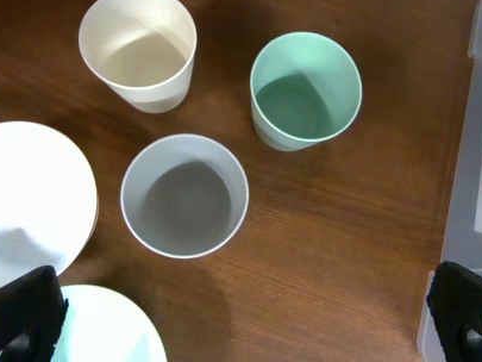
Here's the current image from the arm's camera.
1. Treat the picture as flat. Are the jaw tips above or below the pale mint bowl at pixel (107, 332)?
above
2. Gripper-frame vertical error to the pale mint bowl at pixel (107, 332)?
18.4 centimeters down
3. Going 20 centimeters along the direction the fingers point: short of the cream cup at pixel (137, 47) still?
yes
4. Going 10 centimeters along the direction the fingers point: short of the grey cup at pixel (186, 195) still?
yes
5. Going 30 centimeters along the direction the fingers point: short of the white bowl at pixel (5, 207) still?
no
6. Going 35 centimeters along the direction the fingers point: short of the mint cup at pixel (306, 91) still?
no
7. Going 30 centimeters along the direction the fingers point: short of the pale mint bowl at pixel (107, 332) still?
no
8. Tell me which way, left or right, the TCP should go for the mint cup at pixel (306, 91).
right
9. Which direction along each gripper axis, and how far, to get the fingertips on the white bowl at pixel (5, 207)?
19.6 centimeters to the left / 10.5 centimeters down / 18.3 centimeters forward
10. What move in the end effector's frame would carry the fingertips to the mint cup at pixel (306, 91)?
4.8 centimeters to the right / 3.1 centimeters down / 25.4 centimeters forward
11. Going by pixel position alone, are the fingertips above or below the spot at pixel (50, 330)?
above
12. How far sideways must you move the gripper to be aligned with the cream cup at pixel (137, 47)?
9.4 centimeters to the left
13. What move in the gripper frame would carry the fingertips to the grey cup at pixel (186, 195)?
5.4 centimeters to the left / 10.3 centimeters down / 19.9 centimeters forward
